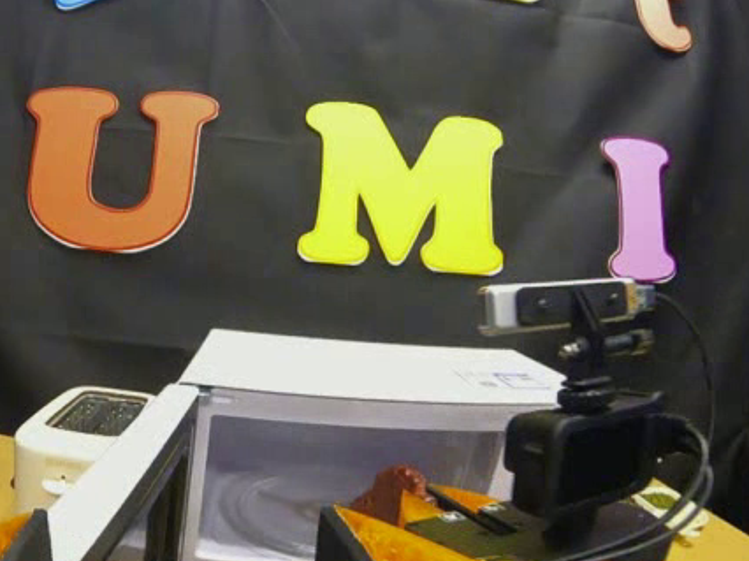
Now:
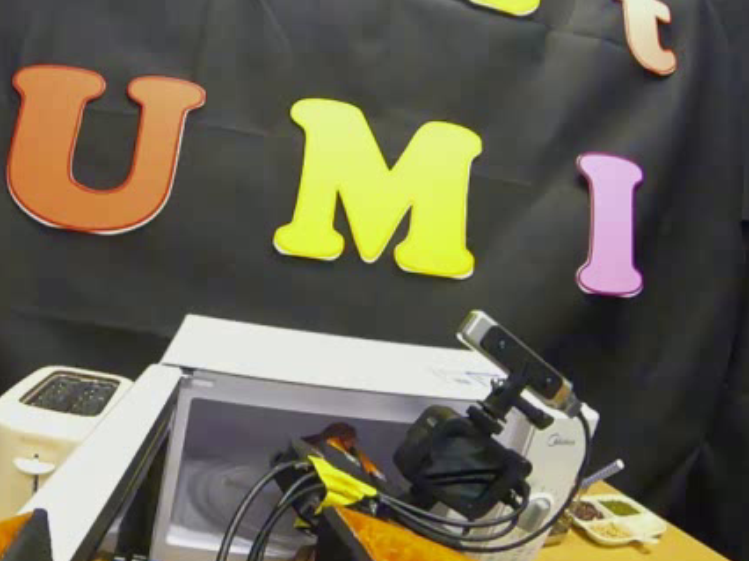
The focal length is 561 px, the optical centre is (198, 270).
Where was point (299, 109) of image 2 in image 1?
[314, 114]
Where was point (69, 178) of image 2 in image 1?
[89, 199]
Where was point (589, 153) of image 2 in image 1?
[613, 138]
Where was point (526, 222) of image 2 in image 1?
[553, 213]
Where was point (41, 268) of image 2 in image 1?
[68, 290]
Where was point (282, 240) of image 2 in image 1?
[306, 247]
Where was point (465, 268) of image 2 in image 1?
[494, 264]
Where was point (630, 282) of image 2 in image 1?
[663, 267]
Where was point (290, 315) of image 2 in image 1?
[317, 324]
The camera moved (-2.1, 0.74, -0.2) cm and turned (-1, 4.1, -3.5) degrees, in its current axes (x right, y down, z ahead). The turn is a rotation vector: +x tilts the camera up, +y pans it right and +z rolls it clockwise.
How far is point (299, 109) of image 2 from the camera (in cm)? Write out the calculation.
In image 1: (314, 114)
Lens distortion: too large to triangulate
Depth ≈ 84.1 cm
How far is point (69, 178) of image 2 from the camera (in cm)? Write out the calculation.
In image 1: (89, 199)
Lens distortion: too large to triangulate
Depth ≈ 83.1 cm
